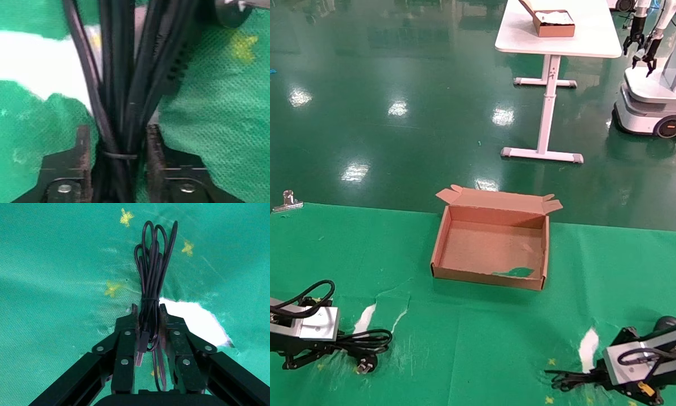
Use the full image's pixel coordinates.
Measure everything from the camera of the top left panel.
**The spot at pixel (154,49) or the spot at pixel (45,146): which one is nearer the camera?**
The spot at pixel (154,49).

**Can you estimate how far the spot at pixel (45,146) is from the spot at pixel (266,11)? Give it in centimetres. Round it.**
About 12 cm.

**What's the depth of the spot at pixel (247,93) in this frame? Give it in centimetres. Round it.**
About 17 cm.

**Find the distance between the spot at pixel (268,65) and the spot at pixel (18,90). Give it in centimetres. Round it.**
About 11 cm.

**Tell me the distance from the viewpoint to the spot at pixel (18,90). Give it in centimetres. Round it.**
About 19 cm.

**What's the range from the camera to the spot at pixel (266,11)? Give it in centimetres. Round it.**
About 17 cm.

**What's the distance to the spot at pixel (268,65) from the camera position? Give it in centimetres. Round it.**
About 17 cm.

